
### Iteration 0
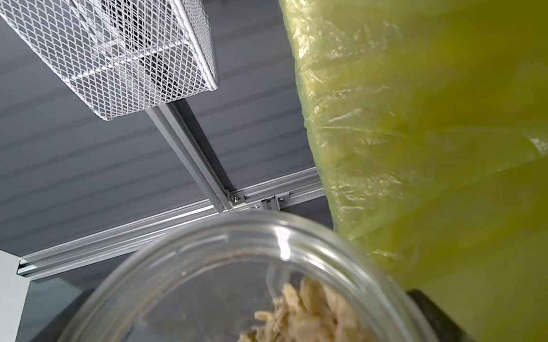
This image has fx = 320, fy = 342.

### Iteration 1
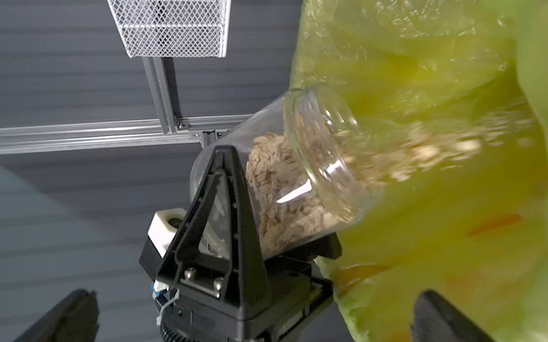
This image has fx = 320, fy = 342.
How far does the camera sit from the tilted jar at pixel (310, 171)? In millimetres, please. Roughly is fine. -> It's roughly 169mm from the lens.
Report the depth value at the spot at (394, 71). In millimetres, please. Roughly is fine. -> Depth: 283mm.
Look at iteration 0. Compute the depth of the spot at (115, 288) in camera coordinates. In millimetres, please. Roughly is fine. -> It's about 90mm away.
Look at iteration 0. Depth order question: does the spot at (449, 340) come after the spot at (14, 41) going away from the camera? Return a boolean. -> False
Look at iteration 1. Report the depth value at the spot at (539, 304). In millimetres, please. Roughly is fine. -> 103mm, roughly.
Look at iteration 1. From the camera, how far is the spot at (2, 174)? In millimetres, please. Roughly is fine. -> Somewhere near 676mm.
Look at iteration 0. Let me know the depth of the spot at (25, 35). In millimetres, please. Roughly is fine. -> The spot at (25, 35) sits about 191mm away.
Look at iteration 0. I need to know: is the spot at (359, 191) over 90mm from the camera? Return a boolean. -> True
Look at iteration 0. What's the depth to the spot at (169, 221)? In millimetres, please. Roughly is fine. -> Depth: 693mm.
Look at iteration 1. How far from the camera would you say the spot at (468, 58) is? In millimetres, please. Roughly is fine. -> About 264mm.
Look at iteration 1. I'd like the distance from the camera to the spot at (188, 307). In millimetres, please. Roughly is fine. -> Estimated at 174mm.
